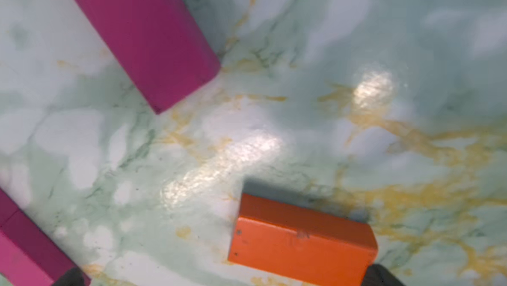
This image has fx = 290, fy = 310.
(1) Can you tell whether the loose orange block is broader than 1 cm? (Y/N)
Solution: Y.
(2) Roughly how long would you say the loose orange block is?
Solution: 6.0 cm.
